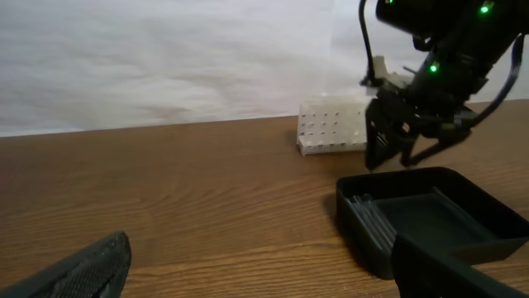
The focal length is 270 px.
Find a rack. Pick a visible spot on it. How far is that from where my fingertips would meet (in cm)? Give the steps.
Where the fingertips would meet: pixel (259, 248), depth ≈ 9.7 cm
Rack: pixel (331, 124), depth ≈ 48.1 cm
Forward = object depth − fingertip depth = 48.1 − 9.7 = 38.4 cm
Right of the fingertips ≈ 12.9 cm
Down from the fingertips ≈ -8.1 cm
Distance = √(forward² + right² + down²) = √(38.4² + 12.9² + (-8.1)²) = 41.3 cm
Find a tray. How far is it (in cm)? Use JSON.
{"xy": [463, 186], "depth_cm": 35.9}
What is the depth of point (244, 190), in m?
0.407
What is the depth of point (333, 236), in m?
0.329
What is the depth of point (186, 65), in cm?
56.5
